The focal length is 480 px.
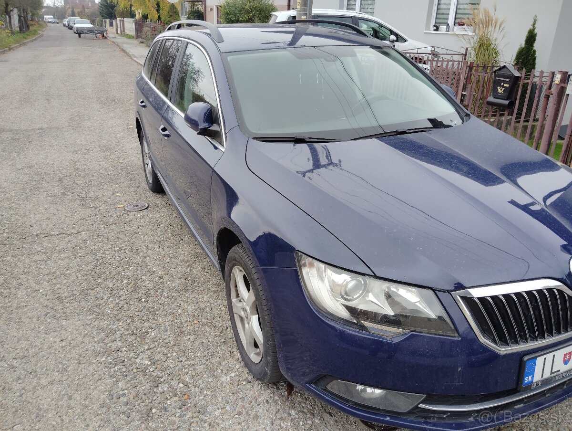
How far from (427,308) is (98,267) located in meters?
2.84

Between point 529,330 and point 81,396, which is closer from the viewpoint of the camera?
point 529,330

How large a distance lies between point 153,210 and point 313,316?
11.1 ft

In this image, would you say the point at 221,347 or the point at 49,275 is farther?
the point at 49,275

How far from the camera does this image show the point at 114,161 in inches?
255

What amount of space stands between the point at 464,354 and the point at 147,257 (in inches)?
112

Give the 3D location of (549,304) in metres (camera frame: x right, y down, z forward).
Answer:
(1.01, 0.34, 1.83)

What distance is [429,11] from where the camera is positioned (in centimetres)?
1250

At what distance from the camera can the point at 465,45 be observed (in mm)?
11445

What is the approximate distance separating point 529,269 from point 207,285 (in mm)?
2308

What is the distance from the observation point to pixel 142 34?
35938mm

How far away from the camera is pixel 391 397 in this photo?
1.87 metres

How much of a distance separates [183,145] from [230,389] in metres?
1.66

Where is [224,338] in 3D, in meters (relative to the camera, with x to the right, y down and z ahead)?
(-0.38, 0.76, 2.96)

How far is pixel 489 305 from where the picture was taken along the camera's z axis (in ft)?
5.77

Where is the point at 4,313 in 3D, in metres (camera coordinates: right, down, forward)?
(-1.88, 0.66, 3.19)

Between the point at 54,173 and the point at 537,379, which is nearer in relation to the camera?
the point at 537,379

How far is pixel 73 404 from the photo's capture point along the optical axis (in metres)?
2.43

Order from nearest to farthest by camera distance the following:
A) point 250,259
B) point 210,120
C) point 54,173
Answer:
point 250,259
point 210,120
point 54,173

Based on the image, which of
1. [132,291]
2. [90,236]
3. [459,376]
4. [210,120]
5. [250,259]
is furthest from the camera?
[90,236]

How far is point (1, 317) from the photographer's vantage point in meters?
3.15

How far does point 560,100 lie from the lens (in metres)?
5.43

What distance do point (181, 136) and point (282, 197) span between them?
143 cm
